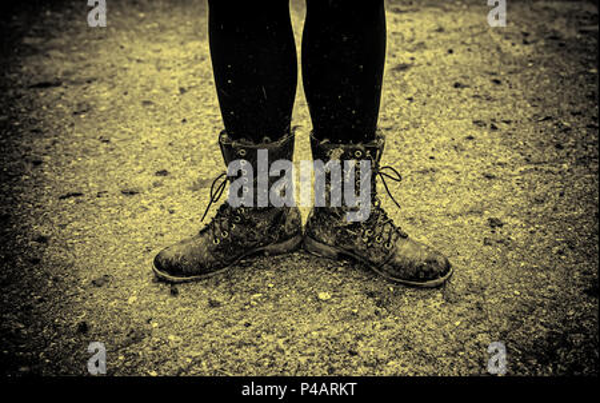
Query: Say the depth of the right boot at (235,223). A rough figure will do.
Result: approximately 4 feet
Query: Quick one: depth of the muddy leather boot at (371,230)? A rough figure will do.
Result: approximately 4 feet
Query: How much distance separates the camera from the pair of boots? A rough figure will do.
Result: approximately 4 feet
Query: Say the depth of the boot sole at (342,252). A rough figure will do.
Result: approximately 4 feet
Query: Estimate how far from the lens the boot heel at (320,248) is. A rough figure will do.
Result: approximately 4 feet
Query: Report the depth value at the spot at (16,270). A rough figure will do.
Result: approximately 4 feet
Query: Give the depth of the spot at (100,282) relative to the camera. A rough figure will do.
Result: approximately 4 feet
